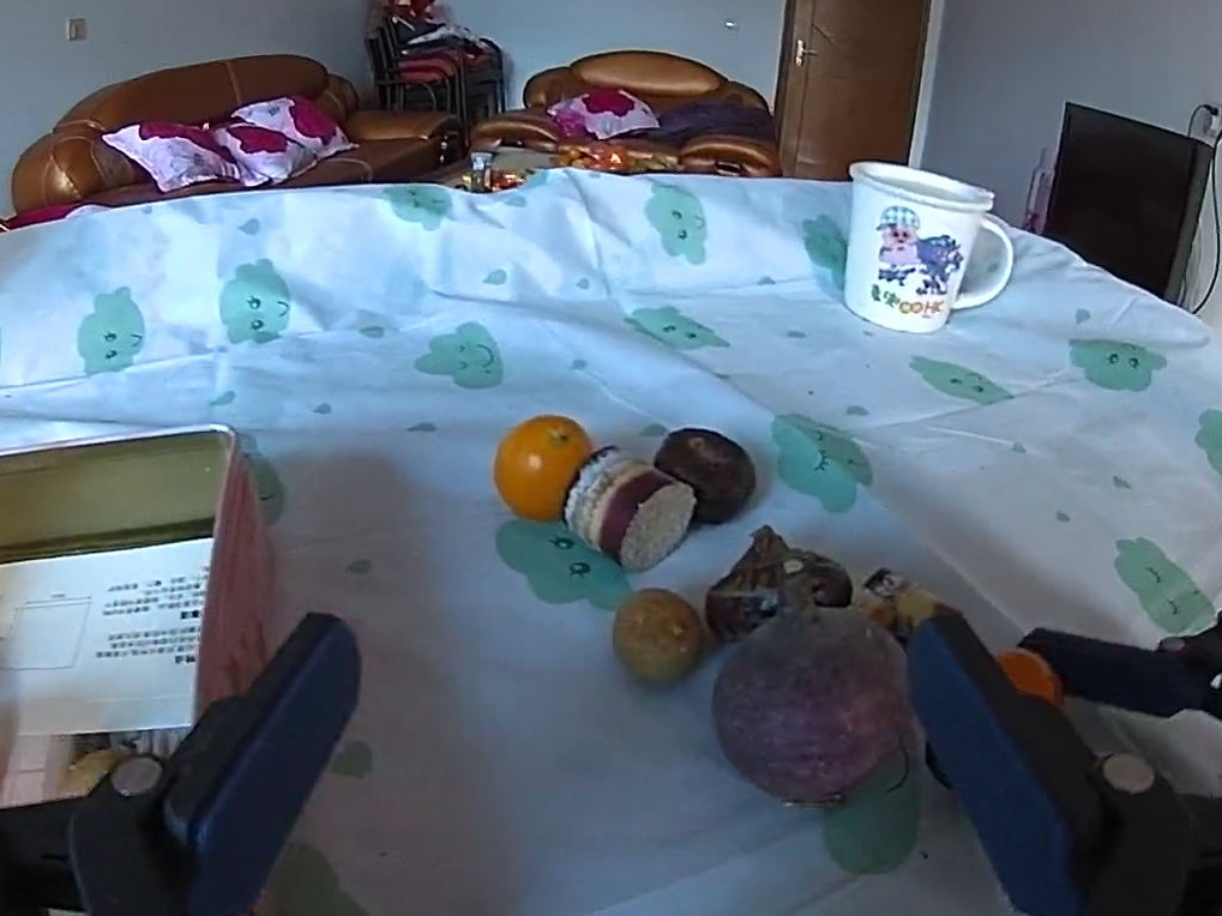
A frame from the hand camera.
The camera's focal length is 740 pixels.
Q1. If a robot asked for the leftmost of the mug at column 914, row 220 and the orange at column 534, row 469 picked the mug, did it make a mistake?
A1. Yes.

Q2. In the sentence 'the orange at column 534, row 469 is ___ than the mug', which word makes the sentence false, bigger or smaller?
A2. Bigger.

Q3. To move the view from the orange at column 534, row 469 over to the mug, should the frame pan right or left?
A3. Right.

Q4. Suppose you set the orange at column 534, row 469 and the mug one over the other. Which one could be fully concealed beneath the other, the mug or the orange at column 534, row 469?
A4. The orange.

